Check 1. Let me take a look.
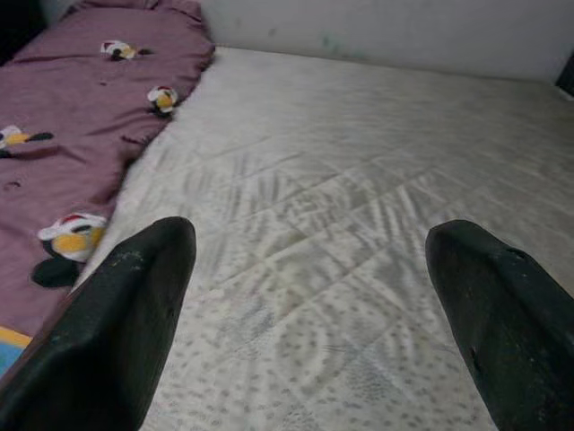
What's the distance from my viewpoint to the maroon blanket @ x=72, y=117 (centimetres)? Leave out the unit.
74.0
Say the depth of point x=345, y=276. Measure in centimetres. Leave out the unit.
52.4
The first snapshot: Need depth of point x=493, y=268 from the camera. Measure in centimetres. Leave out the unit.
7.0
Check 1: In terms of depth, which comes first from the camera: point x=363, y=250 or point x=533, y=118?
point x=363, y=250
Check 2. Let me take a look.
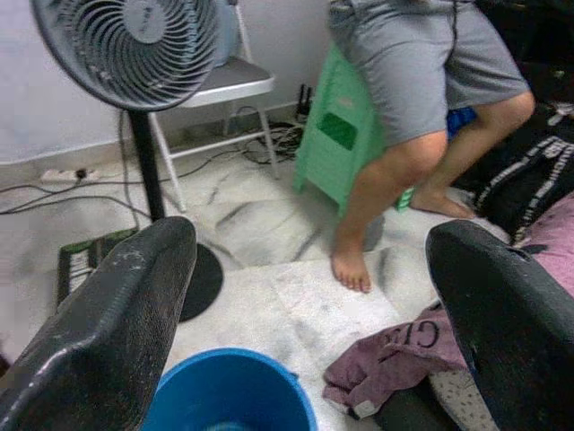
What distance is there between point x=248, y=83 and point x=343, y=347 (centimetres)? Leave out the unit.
77.6
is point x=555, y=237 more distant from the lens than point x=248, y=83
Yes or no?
no
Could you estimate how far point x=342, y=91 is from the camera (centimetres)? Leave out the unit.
101.5
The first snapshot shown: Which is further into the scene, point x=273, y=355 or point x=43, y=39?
point x=43, y=39
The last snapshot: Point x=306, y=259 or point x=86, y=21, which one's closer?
point x=86, y=21
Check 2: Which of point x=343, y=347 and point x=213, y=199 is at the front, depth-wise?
point x=343, y=347
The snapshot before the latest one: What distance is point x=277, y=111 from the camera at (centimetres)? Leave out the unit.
88.9
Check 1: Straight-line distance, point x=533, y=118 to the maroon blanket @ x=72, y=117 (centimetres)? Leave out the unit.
115.7
